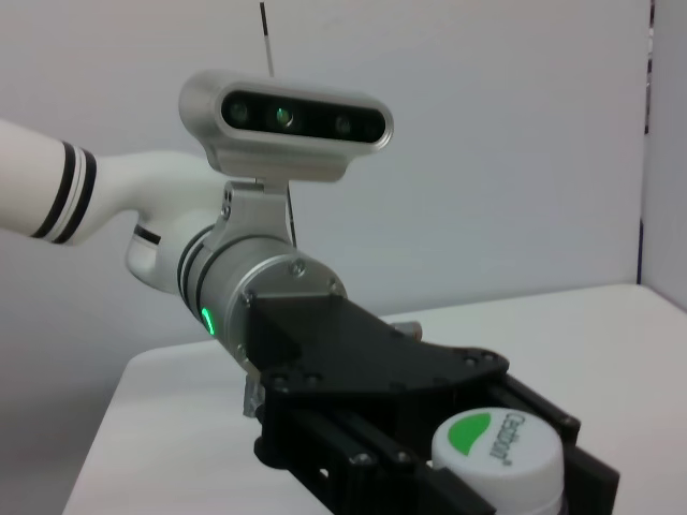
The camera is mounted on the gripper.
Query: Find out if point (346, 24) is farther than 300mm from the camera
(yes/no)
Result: Yes
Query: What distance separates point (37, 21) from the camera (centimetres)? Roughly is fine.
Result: 62cm
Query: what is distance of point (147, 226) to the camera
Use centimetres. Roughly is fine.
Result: 35cm
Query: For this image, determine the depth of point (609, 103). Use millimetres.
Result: 716mm
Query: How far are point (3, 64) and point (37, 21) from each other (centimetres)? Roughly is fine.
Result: 5cm
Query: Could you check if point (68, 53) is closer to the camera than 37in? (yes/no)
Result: Yes
